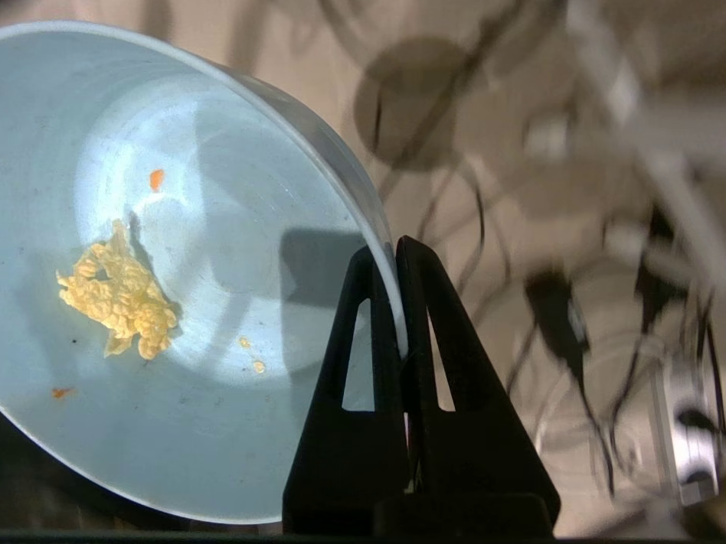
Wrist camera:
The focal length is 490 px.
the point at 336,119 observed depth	54.5 cm
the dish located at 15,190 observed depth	12.8 cm
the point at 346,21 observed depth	52.1 cm
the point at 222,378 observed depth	15.9 cm
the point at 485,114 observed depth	55.6 cm
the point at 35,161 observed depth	12.6 cm
